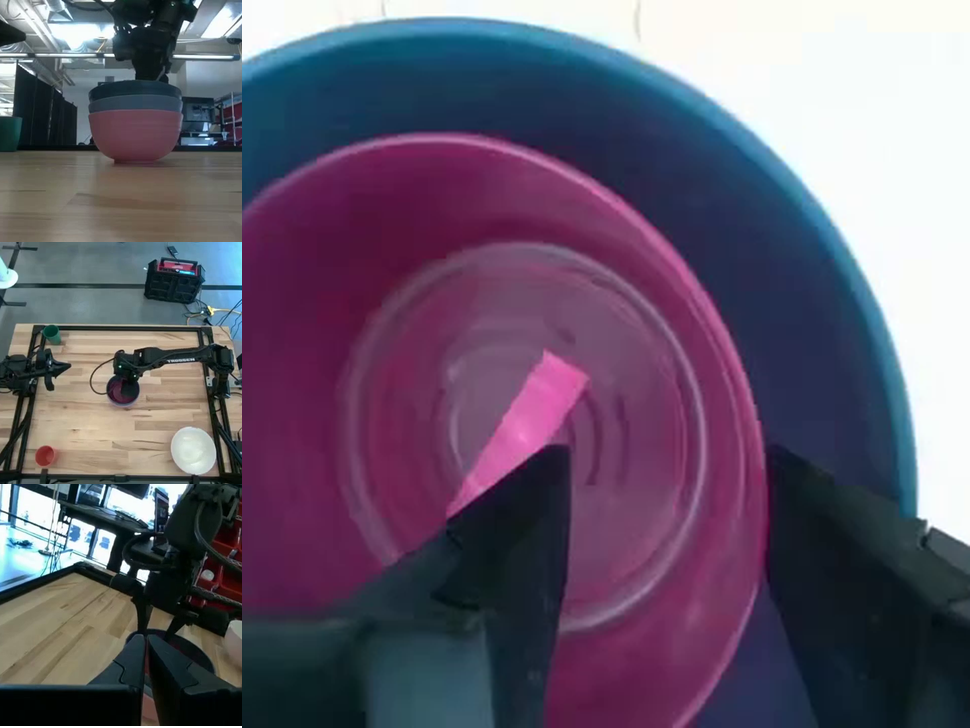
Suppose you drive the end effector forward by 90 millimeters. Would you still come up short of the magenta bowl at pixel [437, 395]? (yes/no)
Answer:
no
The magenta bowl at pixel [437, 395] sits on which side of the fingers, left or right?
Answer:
left
